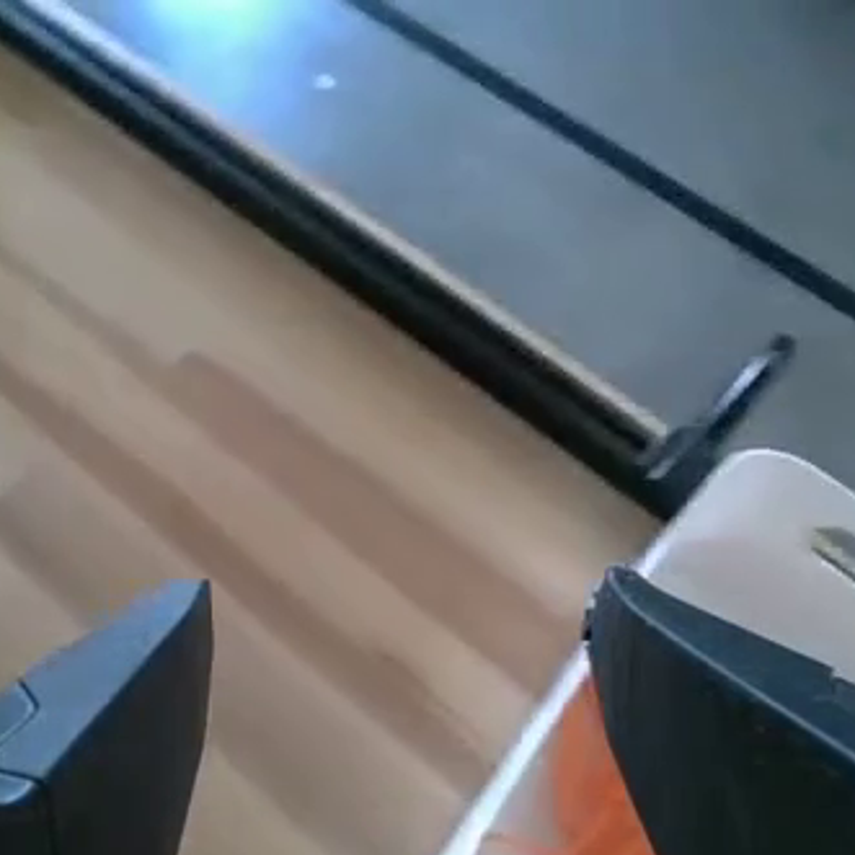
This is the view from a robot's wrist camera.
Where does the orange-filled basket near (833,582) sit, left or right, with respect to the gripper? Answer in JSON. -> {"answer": "right"}
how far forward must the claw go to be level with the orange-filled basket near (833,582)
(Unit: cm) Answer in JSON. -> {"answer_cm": 15.7}
